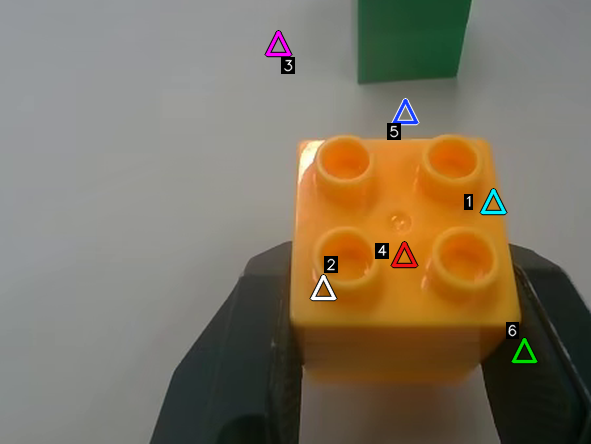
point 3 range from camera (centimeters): 16.2
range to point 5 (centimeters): 14.1
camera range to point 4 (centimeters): 7.4
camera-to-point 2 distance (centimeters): 7.0
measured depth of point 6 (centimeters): 7.0
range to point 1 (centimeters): 7.8
